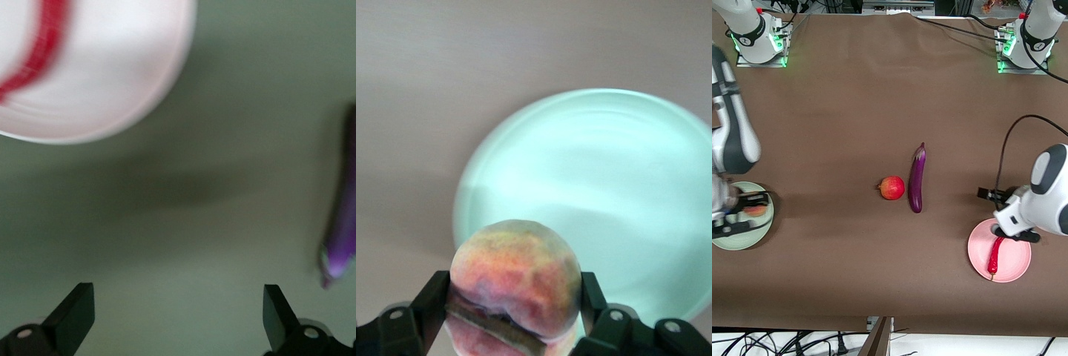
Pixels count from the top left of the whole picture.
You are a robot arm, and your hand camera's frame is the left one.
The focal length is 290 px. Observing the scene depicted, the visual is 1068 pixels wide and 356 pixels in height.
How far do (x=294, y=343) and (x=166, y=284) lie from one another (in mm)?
265

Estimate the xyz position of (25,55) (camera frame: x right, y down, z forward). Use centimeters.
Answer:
(-11.0, -8.8, 21.5)

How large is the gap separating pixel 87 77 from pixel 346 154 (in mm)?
265

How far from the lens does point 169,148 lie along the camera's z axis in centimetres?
26.8

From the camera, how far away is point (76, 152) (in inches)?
10.14

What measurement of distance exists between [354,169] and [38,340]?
0.295 m

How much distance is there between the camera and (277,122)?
0.270 m

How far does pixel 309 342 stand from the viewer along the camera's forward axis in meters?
0.095

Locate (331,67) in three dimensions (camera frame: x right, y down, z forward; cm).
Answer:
(14.0, -10.1, 25.2)

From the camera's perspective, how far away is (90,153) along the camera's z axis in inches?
10.24

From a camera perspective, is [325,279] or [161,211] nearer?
[161,211]

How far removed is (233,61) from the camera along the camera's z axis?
24.0cm

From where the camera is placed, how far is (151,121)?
25.4 cm

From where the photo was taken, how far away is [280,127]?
0.892 ft

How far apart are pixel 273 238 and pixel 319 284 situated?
0.414 ft

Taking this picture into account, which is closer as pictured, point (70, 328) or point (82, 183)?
point (70, 328)
